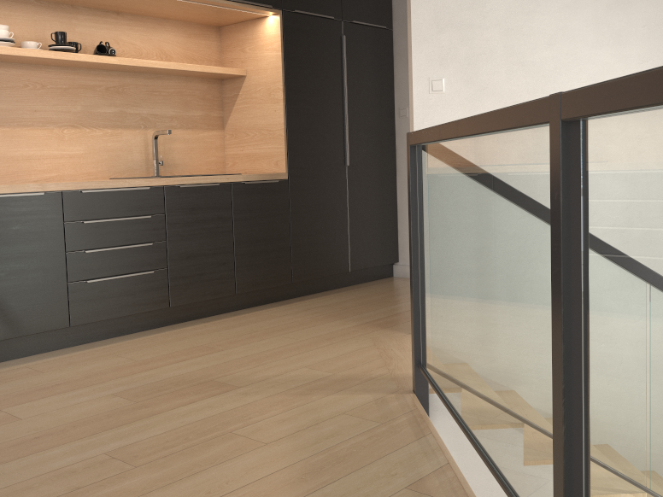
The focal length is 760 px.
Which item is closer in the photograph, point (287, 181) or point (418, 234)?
point (418, 234)

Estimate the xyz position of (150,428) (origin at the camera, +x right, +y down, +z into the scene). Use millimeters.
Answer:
(-627, 623, 2637)

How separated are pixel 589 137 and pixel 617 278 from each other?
242 mm

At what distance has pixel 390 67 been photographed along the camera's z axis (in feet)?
18.8

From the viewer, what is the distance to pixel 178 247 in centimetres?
431

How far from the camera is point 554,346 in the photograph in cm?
140

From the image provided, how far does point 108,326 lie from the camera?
4052mm

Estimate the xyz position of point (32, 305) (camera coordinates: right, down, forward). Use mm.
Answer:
(-1457, 276, 3664)

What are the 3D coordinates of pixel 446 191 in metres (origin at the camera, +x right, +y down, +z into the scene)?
(0.35, -0.18, 2.34)

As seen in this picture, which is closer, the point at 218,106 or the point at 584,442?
the point at 584,442

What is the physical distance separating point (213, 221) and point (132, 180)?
611 mm

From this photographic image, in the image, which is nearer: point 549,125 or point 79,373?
point 549,125

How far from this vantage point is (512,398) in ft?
5.76

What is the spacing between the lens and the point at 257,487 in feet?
7.00

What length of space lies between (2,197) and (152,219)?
858 mm

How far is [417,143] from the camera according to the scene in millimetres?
2673

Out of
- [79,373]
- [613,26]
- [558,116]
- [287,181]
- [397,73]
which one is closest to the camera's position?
[558,116]

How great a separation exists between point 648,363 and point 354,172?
14.6ft

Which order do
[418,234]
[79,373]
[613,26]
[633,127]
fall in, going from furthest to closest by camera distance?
1. [613,26]
2. [79,373]
3. [418,234]
4. [633,127]

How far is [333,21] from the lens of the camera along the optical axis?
206 inches

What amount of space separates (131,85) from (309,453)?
3.09 m

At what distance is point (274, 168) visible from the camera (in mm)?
5005

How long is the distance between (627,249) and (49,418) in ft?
7.48
